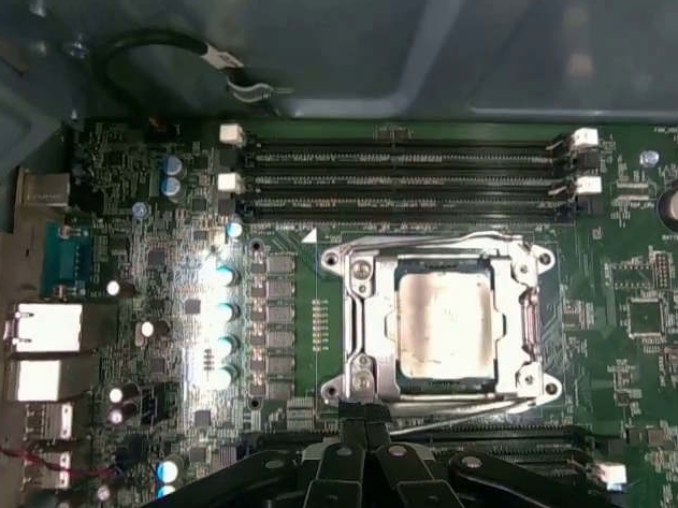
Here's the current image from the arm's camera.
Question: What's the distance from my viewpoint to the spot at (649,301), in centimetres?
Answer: ~19.0 cm.

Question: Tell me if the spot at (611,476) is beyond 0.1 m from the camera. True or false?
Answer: True.

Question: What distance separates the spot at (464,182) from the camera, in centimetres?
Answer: ~19.1 cm.

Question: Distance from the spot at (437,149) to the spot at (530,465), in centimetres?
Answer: ~14.1 cm.

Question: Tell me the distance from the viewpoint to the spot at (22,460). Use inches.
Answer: ~6.1 in.

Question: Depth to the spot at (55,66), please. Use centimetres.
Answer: ~13.3 cm.

